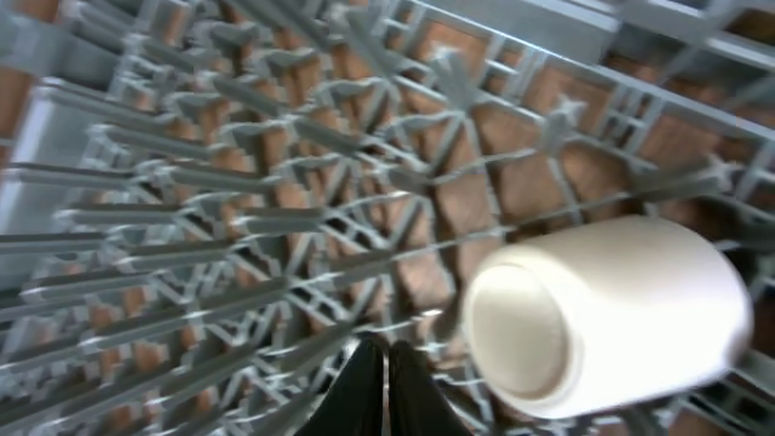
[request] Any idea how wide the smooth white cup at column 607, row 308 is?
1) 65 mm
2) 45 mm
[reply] 1
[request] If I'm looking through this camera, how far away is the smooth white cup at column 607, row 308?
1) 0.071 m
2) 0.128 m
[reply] 2
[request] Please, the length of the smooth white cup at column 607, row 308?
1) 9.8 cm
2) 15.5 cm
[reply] 1
